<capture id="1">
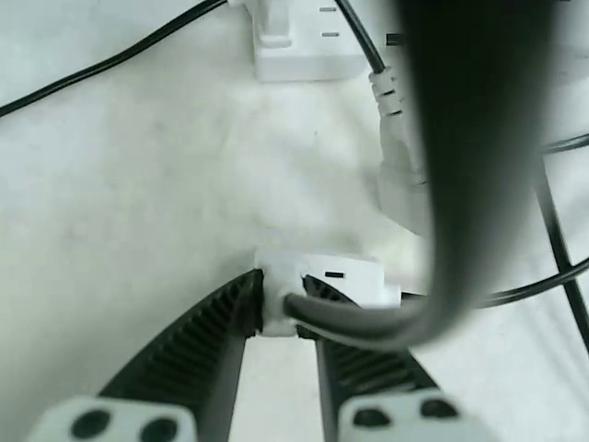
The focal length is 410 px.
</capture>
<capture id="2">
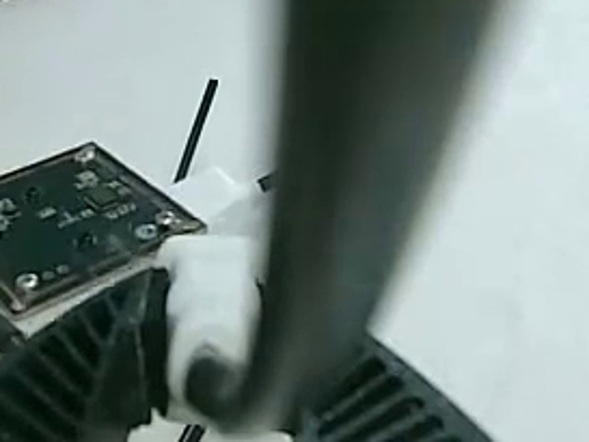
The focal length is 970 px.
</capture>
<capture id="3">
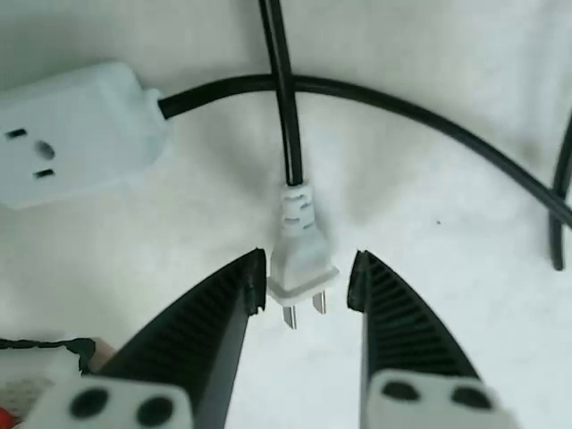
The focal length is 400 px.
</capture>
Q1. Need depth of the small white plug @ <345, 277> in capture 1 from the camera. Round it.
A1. 0.14 meters.

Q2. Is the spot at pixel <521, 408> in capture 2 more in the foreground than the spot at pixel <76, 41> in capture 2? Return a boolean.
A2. True

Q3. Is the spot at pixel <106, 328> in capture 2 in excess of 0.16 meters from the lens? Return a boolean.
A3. False

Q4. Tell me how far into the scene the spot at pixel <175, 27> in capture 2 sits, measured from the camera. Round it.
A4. 0.38 meters.

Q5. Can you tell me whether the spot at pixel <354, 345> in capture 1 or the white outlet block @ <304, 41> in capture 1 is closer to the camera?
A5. The spot at pixel <354, 345> in capture 1.

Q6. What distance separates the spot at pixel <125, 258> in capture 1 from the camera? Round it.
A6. 0.16 meters.

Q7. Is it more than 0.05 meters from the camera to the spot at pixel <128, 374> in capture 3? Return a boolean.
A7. True

